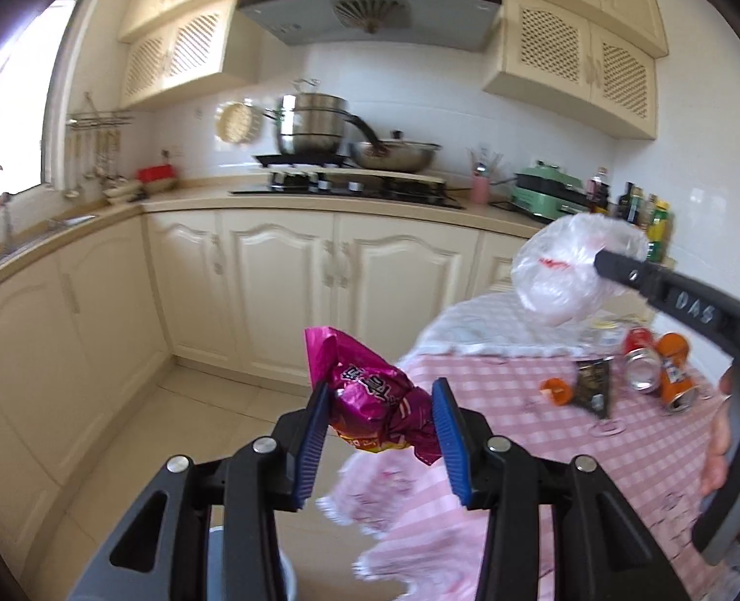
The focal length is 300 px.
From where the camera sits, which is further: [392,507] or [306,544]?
[306,544]

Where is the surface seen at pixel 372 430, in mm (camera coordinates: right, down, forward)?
(1, 51, 111)

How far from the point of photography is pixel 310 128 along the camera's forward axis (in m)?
0.934

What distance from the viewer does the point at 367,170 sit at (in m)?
0.892

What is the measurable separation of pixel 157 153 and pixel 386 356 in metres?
1.796

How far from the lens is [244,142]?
4.219ft

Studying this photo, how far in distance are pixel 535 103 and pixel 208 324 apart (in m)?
1.710

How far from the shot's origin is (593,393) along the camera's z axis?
251 millimetres

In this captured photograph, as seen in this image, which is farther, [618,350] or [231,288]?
[231,288]

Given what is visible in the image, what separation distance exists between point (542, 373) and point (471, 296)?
58.8cm

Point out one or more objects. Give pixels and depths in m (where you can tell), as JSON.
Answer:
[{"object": "pink checked cloth", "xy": [498, 425]}, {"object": "pale round container", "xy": [216, 576]}, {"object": "crushed red can", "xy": [637, 339], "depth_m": 0.264}, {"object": "orange can", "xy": [675, 372]}, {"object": "crumpled magenta snack wrapper", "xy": [373, 396], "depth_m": 0.111}, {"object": "bag", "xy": [566, 264], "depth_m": 0.175}]

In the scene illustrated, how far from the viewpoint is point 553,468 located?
0.205 feet

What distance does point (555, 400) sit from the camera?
0.819ft

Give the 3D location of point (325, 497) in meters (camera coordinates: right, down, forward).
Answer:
(-0.073, 0.313, 0.400)

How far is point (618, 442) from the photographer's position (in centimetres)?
19.2

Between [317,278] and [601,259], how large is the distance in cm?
82.8

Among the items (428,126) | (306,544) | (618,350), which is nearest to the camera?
(618,350)

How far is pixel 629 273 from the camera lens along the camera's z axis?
0.410 ft
